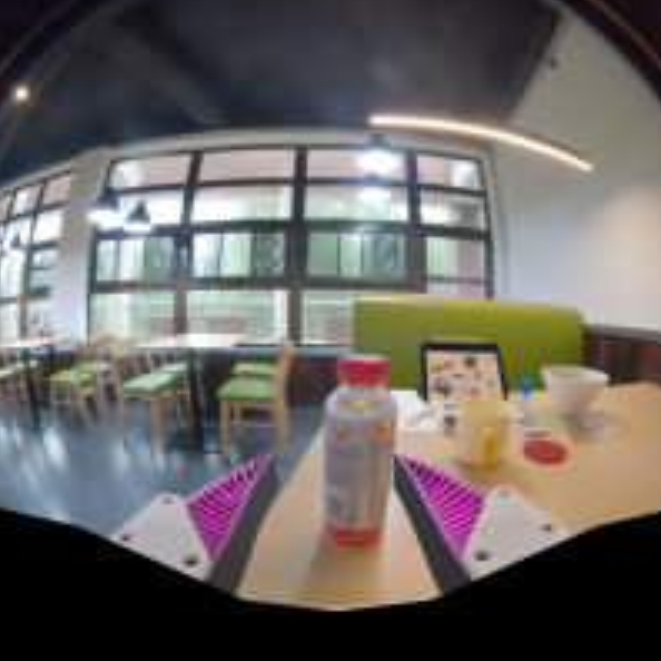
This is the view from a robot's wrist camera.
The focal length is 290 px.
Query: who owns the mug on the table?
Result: Can't tell from the photo.
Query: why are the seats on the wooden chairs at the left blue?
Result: They aren't blue, the chair seats are green.
Query: Tell me if the surface at (412,211) is farther away than the point near (358,452).
Result: Yes
Query: Please report the distance between the lens and the white bowl near (572,392).
Result: 0.46 m
Query: Need to know how much deeper the yellow cup near (482,432) is than the red cap near (362,372).
Result: 0.13 m
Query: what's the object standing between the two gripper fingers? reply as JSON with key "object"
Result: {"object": "bottle"}
Query: What distance is the surface at (165,305) from the camera at?
Result: 2.97 m
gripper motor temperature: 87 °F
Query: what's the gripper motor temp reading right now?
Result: The gripper motor temperature reads 87 °F.
